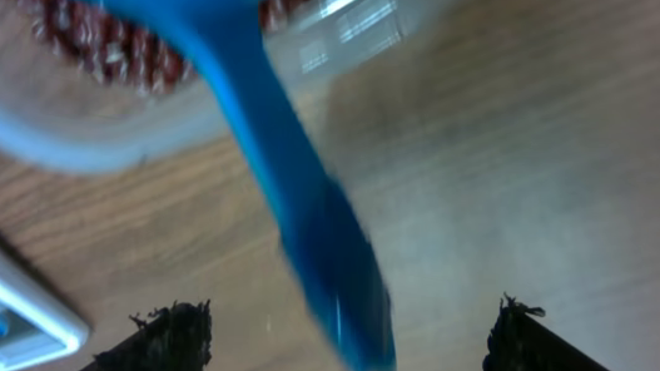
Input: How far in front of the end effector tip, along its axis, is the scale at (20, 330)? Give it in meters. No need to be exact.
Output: Estimated 0.11 m.
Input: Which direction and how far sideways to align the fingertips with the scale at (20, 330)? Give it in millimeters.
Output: Looks like 198 mm left.
